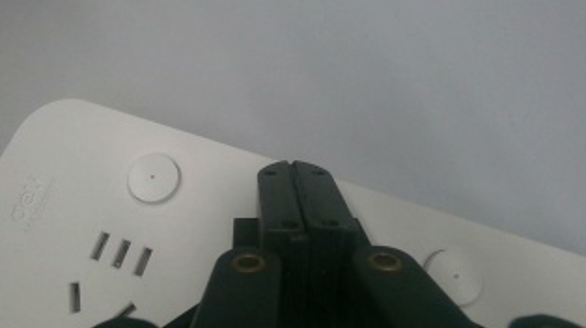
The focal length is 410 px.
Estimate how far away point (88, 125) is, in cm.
12.2
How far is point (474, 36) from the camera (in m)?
0.168
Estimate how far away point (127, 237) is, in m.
0.112
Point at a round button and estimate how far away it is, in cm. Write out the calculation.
Position in the image: (153, 177)
Edge pixels: (127, 178), (180, 178)
Size in the image = 180 - 127 = 53 px
Actual size: about 1.5 cm
Depth = focal length * actual size / size in the image = 410 * 1.5 / 53 = 11.6 cm
